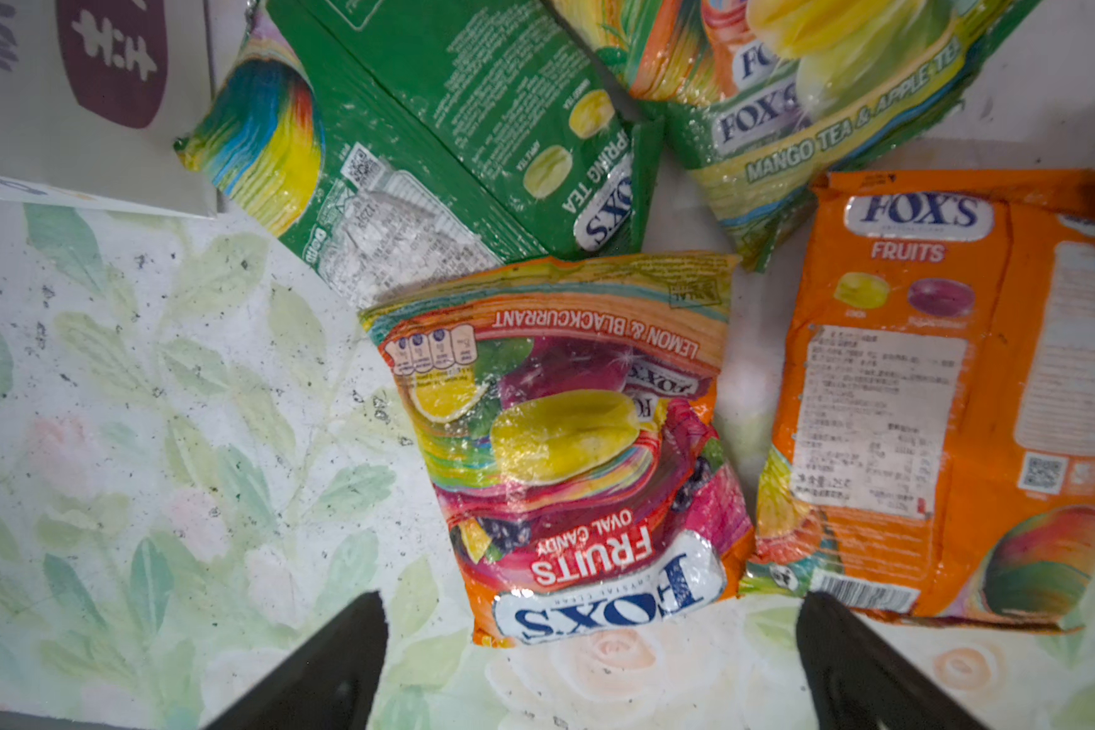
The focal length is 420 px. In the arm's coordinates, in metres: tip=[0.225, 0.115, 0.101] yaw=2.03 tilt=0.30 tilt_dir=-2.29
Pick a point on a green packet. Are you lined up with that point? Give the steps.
Green packet: at (432, 151)
Going straight down, the gripper lands at: (614, 491)
Offset right in the image ≈ -0.062 m
Offset up in the image ≈ 0.108 m
Image right, in the arm's axes = (cos(yaw), sin(yaw)) = (cos(2.03), sin(2.03)) = (-0.443, 0.896)
Image up, in the arm's axes = (-sin(yaw), cos(yaw)) = (-0.896, -0.443)
Move = offset right × image right + offset up × image up = -0.062 × (-0.443, 0.896) + 0.108 × (-0.896, -0.443) = (-0.069, -0.103) m
Target = tip + move = (0.225, 0.115) + (-0.069, -0.103) = (0.156, 0.012) m
Length of the move = √((-0.069)² + (-0.103)²) = 0.124 m
Lined up (within 0.02 m)? 0.124 ≥ 0.02, so no
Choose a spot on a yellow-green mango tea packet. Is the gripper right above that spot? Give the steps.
Yellow-green mango tea packet: at (805, 85)
Going straight down, the gripper lands at: (614, 491)
Offset right in the image ≈ 0.054 m
Offset up in the image ≈ 0.121 m
Image right, in the arm's axes = (cos(yaw), sin(yaw)) = (cos(2.03), sin(2.03)) = (-0.443, 0.896)
Image up, in the arm's axes = (-sin(yaw), cos(yaw)) = (-0.896, -0.443)
Move = offset right × image right + offset up × image up = 0.054 × (-0.443, 0.896) + 0.121 × (-0.896, -0.443) = (-0.132, -0.005) m
Target = tip + move = (0.225, 0.115) + (-0.132, -0.005) = (0.093, 0.110) m
Length of the move = √((-0.132)² + (-0.005)²) = 0.132 m
Lined up (within 0.02 m)? 0.132 ≥ 0.02, so no
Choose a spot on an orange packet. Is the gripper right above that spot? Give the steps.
Orange packet: at (948, 393)
Going straight down, the gripper lands at: (614, 491)
Offset right in the image ≈ 0.108 m
Offset up in the image ≈ 0.035 m
Image right, in the arm's axes = (cos(yaw), sin(yaw)) = (cos(2.03), sin(2.03)) = (-0.443, 0.896)
Image up, in the arm's axes = (-sin(yaw), cos(yaw)) = (-0.896, -0.443)
Move = offset right × image right + offset up × image up = 0.108 × (-0.443, 0.896) + 0.035 × (-0.896, -0.443) = (-0.079, 0.081) m
Target = tip + move = (0.225, 0.115) + (-0.079, 0.081) = (0.146, 0.196) m
Length of the move = √((-0.079)² + 0.081²) = 0.113 m
Lined up (within 0.02 m)? 0.113 ≥ 0.02, so no
